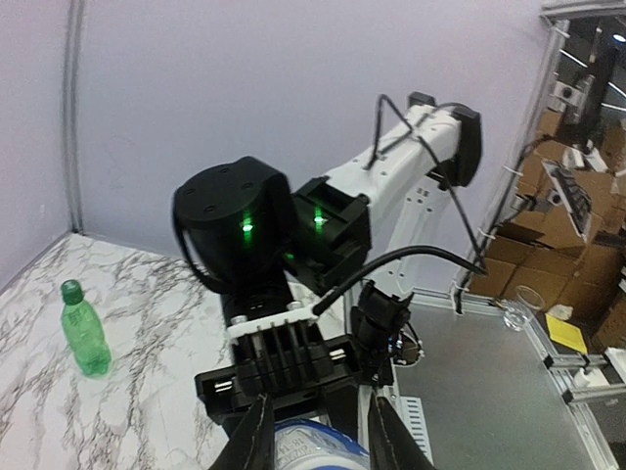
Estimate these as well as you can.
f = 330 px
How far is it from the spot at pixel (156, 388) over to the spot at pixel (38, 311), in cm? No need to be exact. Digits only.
30

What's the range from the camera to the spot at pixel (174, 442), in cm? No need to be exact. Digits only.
35

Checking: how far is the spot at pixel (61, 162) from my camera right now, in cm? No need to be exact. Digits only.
62

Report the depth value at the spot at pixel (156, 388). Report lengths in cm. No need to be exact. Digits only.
42

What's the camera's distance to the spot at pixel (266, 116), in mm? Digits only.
617

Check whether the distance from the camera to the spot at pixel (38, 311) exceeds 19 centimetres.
yes

